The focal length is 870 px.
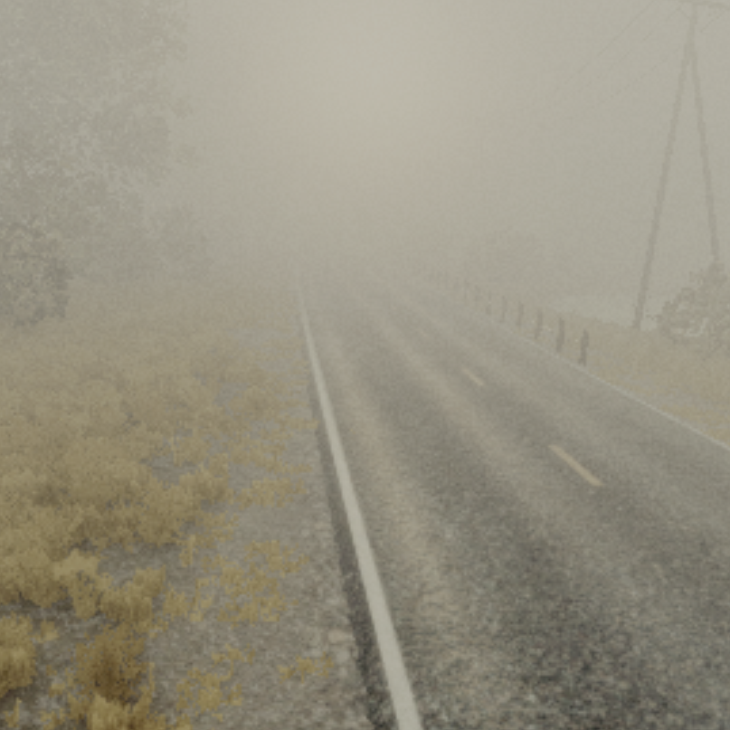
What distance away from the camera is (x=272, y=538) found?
1044cm

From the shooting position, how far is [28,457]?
12.0m

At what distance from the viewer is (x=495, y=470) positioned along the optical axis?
12.8 metres

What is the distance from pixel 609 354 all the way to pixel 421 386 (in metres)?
11.1

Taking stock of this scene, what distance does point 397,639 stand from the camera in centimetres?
766

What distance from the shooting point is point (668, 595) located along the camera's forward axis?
8518 millimetres

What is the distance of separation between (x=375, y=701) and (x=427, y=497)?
4898mm

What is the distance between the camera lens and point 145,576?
8.69 metres

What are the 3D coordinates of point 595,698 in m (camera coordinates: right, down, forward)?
(1.86, 2.69, 6.60)

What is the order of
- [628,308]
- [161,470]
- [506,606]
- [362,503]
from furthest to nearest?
[628,308], [161,470], [362,503], [506,606]

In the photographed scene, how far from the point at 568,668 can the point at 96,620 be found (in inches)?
173

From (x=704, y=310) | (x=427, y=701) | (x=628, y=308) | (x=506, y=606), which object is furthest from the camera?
(x=628, y=308)

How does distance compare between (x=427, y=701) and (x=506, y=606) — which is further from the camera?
(x=506, y=606)

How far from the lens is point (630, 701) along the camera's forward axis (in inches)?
258

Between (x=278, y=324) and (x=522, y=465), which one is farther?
(x=278, y=324)

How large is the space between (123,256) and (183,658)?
107ft

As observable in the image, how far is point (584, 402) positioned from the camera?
18375 millimetres

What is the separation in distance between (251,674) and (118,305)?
24.4 metres

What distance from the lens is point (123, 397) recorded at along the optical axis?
1575 cm

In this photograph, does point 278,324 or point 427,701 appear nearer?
point 427,701

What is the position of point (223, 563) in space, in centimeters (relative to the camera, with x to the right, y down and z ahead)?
(-151, 222, 955)
